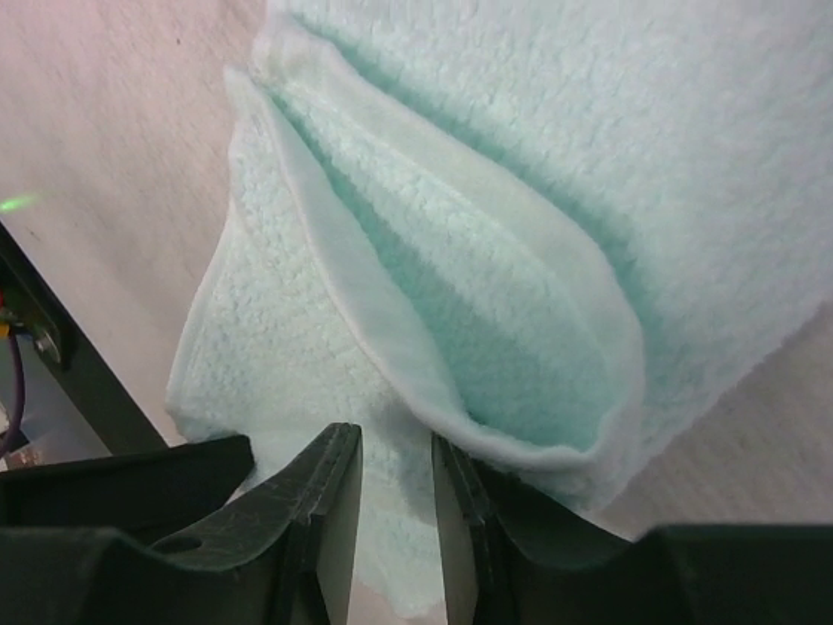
For alignment with the towel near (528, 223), would you move the gripper left or right?
=> right
What distance is the towel from the camera at?
=> 11 cm
